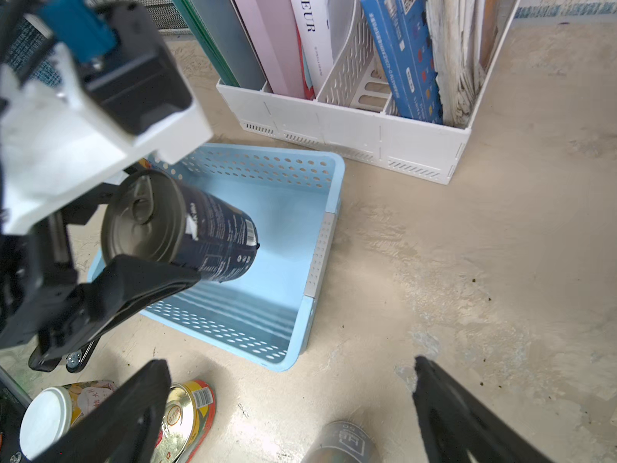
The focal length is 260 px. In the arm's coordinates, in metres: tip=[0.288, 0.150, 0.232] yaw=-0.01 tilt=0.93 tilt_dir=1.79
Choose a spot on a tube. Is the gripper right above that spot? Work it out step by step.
Tube: pixel (341, 441)
Spot straight below the gripper: (348, 366)
Error right in the image ≈ -0.005 m
Error up in the image ≈ -0.053 m
Image right, in the arm's axes = (cos(yaw), sin(yaw)) = (cos(-0.01), sin(-0.01)) = (1.000, -0.010)
Image up, in the arm's axes = (-sin(yaw), cos(yaw)) = (0.010, 1.000)
Move = error right × image right + error up × image up = -0.005 × (1.000, -0.010) + (-0.053) × (0.010, 1.000) = (-0.006, -0.053) m
Target = tip + move = (0.288, 0.150) + (-0.006, -0.053) = (0.282, 0.097) m
Length of the move = √((-0.006)² + (-0.053)²) = 0.053 m
Lined up (within 0.02 m)? 0.053 ≥ 0.02, so no
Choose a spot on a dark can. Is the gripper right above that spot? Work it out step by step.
Dark can: pixel (204, 240)
Spot straight below the gripper: (348, 366)
Error right in the image ≈ -0.077 m
Error up in the image ≈ 0.076 m
Image right, in the arm's axes = (cos(yaw), sin(yaw)) = (cos(-0.01), sin(-0.01)) = (1.000, -0.010)
Image up, in the arm's axes = (-sin(yaw), cos(yaw)) = (0.010, 1.000)
Move = error right × image right + error up × image up = -0.077 × (1.000, -0.010) + 0.076 × (0.010, 1.000) = (-0.076, 0.077) m
Target = tip + move = (0.288, 0.150) + (-0.076, 0.077) = (0.212, 0.227) m
Length of the move = √((-0.076)² + 0.077²) = 0.108 m
Lined up (within 0.02 m)? 0.108 ≥ 0.02, so no
